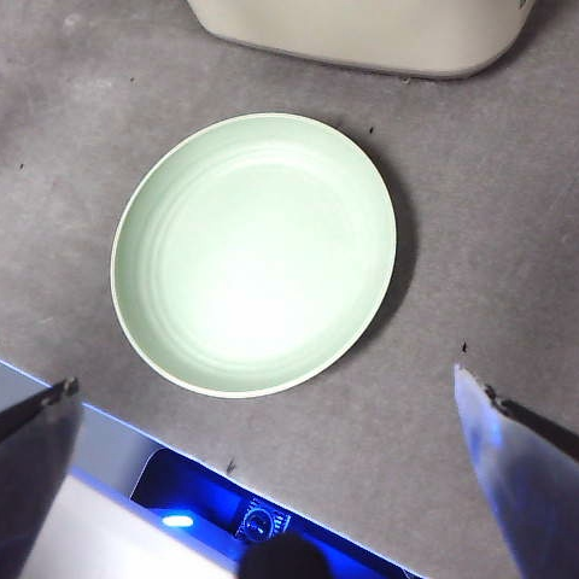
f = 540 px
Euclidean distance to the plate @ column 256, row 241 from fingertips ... 25 centimeters
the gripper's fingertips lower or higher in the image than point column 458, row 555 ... higher
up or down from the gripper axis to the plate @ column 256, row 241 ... down
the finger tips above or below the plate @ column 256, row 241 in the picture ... below
